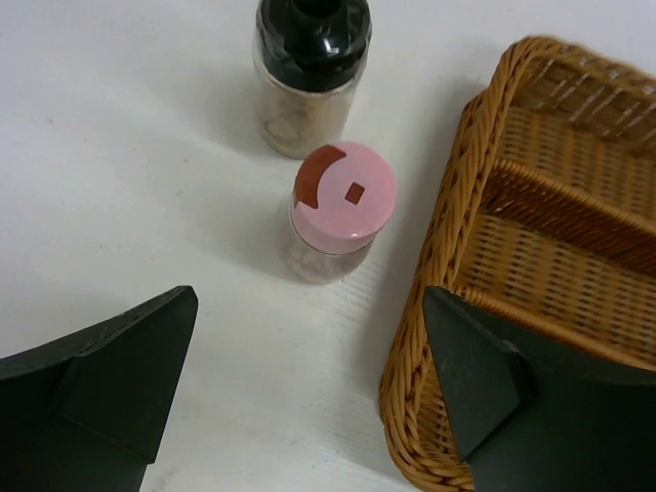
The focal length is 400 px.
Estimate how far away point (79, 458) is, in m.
0.080
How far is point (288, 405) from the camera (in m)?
0.259
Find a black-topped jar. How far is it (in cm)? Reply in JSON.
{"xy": [311, 46], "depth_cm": 18.8}
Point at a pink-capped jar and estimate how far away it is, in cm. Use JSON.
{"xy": [342, 202], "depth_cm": 17.8}
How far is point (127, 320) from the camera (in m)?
0.107
